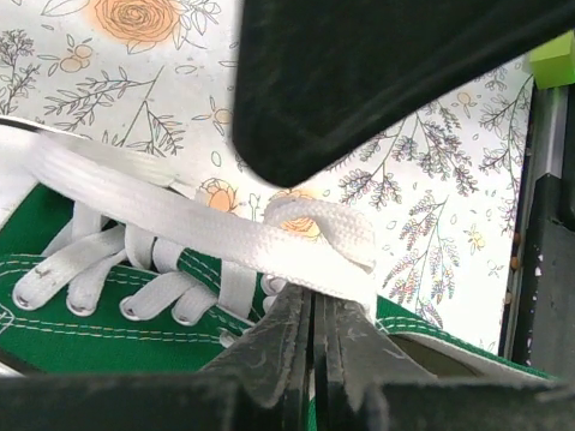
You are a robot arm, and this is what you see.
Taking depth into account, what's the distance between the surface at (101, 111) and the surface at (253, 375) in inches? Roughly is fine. 8 in
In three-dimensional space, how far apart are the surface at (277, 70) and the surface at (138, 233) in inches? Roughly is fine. 4 in
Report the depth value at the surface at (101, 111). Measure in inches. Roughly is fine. 10 in
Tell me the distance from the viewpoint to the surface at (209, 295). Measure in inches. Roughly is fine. 6 in
